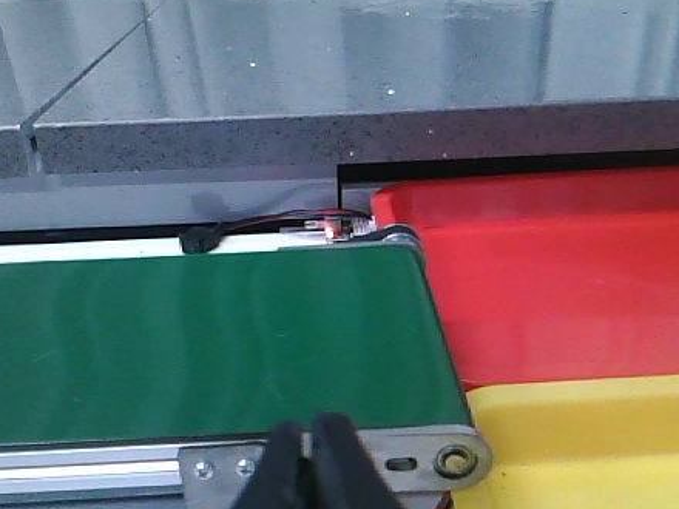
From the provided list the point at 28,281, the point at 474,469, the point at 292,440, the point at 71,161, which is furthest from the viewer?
the point at 71,161

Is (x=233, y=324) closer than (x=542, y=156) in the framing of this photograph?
Yes

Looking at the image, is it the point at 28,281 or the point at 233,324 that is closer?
the point at 233,324

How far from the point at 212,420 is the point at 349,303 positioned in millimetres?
100

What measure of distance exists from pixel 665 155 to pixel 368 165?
0.734 feet

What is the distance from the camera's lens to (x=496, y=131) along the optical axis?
55.3 centimetres

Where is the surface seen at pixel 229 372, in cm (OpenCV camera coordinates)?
(-4.6, 4.9, 31.4)

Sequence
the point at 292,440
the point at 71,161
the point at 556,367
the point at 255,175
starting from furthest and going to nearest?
the point at 255,175 → the point at 71,161 → the point at 556,367 → the point at 292,440

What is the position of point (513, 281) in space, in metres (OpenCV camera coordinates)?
(0.116, 0.018, 0.517)

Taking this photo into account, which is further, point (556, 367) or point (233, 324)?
point (556, 367)

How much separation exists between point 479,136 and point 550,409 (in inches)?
10.00

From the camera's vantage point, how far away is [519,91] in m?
0.58

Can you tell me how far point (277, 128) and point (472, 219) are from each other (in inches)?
6.54

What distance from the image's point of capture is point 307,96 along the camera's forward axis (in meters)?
0.59

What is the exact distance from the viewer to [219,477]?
28.1 cm

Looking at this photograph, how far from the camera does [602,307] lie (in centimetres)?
48.6

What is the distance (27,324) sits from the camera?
0.35 metres

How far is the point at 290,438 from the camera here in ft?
0.34

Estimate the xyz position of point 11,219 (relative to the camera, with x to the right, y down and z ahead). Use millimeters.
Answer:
(-259, -27, 593)

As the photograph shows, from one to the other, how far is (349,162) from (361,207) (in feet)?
0.17

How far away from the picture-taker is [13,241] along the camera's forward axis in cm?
59.5

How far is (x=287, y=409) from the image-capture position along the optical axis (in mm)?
292

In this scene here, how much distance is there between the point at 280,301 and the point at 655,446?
0.19 m
